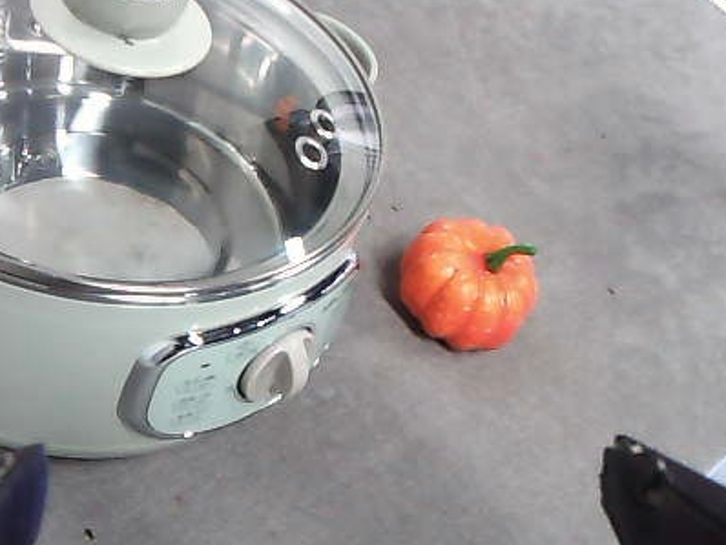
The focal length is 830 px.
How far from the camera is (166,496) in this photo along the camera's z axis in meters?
0.388

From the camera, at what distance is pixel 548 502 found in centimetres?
46.0

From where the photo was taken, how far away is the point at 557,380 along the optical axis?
1.716ft

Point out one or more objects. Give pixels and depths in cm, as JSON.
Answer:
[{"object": "pot", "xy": [4, 356], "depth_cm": 30.3}, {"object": "lid", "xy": [88, 97], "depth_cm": 45.2}]

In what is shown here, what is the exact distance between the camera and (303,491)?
0.414 meters

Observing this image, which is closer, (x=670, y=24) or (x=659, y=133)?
(x=659, y=133)

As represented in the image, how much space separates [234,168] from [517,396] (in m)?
0.216

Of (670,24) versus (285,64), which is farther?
(670,24)

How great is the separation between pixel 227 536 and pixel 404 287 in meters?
0.187

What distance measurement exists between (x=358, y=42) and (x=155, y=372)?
239 millimetres

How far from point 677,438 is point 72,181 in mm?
399

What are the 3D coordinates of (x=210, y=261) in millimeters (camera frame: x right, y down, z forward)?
(-88, -6, 474)

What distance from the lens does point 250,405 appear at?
36.2 cm

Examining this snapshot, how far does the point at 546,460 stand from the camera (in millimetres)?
479

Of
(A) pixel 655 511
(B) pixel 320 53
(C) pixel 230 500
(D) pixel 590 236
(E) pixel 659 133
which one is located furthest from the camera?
(E) pixel 659 133

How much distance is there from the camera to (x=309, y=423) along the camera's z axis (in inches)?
17.33

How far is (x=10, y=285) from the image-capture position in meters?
0.277

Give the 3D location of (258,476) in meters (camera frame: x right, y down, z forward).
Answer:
(-0.053, 0.103, 0.410)
